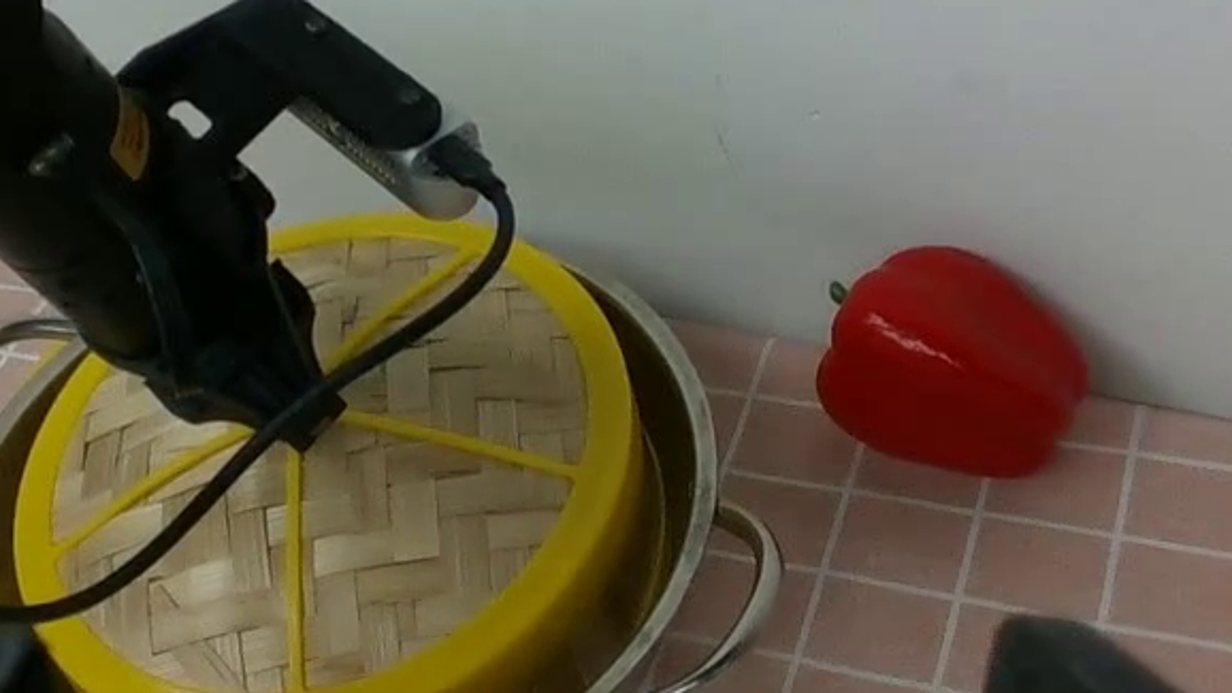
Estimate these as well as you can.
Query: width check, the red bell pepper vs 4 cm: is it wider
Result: yes
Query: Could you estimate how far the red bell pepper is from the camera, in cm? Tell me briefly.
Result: The z-distance from the camera to the red bell pepper is 68.3 cm.
